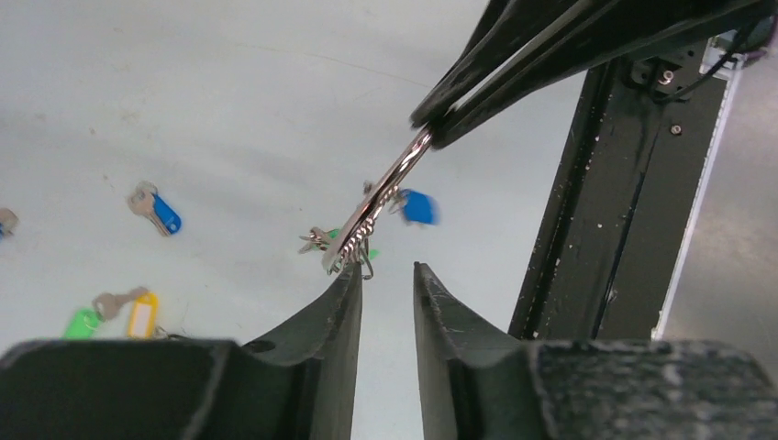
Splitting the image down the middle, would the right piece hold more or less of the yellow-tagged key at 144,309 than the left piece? less
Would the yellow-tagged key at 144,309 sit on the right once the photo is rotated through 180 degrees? yes
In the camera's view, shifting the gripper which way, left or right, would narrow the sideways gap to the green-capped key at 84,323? left
